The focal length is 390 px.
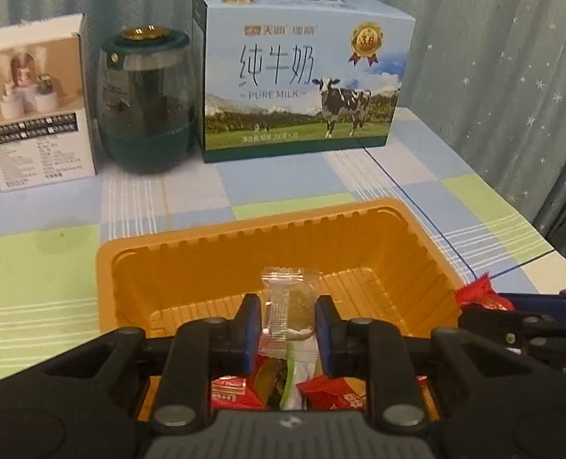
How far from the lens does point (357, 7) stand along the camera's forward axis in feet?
1.434

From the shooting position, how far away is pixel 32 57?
12.73 inches

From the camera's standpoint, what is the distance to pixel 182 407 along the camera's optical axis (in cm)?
6.4

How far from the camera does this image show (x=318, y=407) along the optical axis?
26.0 cm

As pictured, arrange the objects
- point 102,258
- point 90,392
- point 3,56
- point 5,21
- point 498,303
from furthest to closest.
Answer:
point 5,21 → point 3,56 → point 102,258 → point 498,303 → point 90,392

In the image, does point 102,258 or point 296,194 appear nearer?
point 102,258

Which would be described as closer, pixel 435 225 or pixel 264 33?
pixel 264 33

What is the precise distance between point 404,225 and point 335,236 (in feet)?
0.214

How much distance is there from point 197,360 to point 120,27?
0.677m

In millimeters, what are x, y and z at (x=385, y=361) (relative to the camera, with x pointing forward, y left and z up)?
(81, -22, -29)

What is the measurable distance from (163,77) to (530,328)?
401 millimetres

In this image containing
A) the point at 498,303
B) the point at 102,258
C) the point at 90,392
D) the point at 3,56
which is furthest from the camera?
the point at 3,56

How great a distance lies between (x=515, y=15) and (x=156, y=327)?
1.030m

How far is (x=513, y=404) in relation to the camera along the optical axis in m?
0.057

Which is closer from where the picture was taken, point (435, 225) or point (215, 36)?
point (215, 36)

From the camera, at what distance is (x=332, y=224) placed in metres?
0.342

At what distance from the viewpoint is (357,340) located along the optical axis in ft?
0.331

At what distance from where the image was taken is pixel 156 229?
1.311 feet

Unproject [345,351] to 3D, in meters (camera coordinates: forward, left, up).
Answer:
(0.098, -0.016, -0.032)

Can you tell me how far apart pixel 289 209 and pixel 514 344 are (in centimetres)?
32.1

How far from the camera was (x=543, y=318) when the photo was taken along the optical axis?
14.6 cm

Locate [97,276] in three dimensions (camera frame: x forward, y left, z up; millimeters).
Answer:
(262, 135, -35)

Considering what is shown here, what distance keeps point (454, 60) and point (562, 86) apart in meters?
0.453
